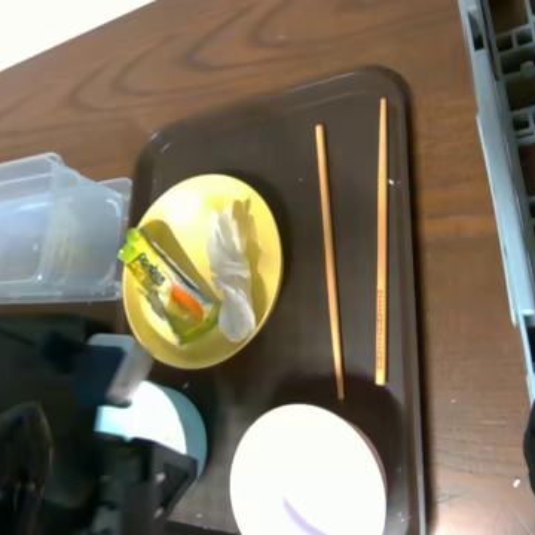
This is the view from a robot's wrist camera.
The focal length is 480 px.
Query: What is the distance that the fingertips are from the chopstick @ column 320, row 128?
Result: 37.8 cm in a straight line.
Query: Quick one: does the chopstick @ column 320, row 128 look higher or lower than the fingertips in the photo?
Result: In the photo, the chopstick @ column 320, row 128 appears higher than the fingertips.
